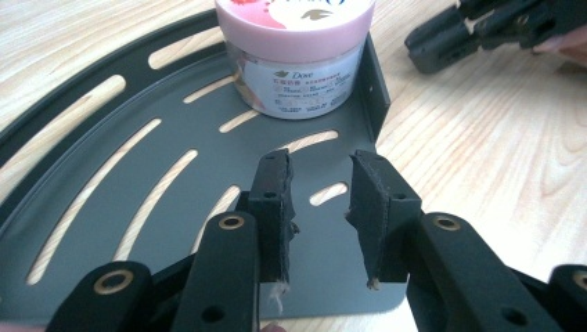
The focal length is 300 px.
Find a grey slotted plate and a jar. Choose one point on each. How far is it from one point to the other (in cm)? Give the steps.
Grey slotted plate: at (328, 292), depth ≈ 15.1 cm
Jar: at (294, 38), depth ≈ 15.3 cm
Gap in the image plane ≈ 13.1 cm
Depth gap = 15.3 - 15.1 = 0.2 cm
Total distance = sqrt(gap in the image plane^2 + depth gap^2) = sqrt(13.1^2 + 0.2^2) = 13.1 cm
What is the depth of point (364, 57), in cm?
20.1
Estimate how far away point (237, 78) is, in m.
0.20
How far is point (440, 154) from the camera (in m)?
0.20
